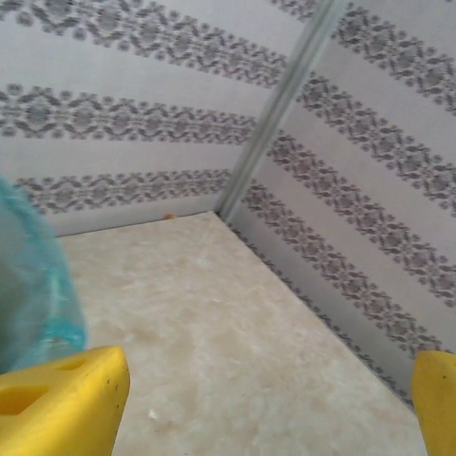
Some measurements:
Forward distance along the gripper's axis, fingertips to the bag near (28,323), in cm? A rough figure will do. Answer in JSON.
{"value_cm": 6}
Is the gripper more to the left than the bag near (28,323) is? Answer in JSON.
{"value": false}
